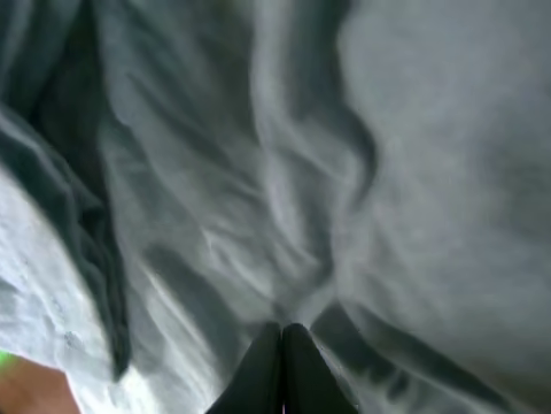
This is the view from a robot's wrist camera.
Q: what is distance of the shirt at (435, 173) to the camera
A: 110 mm
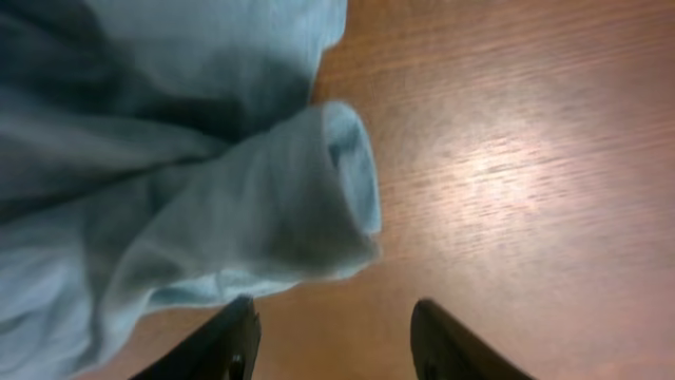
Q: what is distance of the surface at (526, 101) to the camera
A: 115 mm
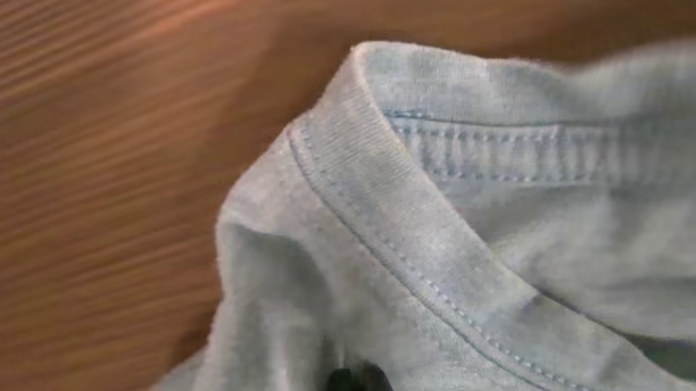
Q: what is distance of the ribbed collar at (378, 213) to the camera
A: 91 mm
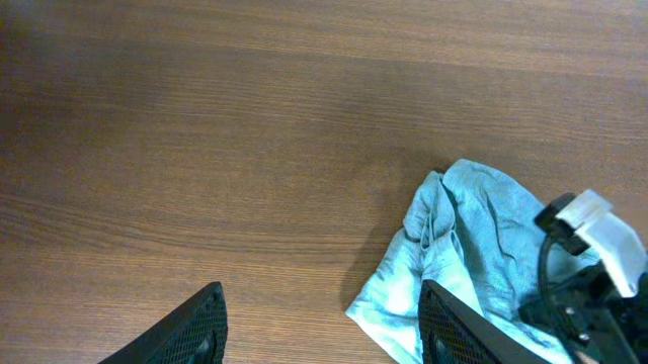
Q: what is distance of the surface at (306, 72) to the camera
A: 435 mm
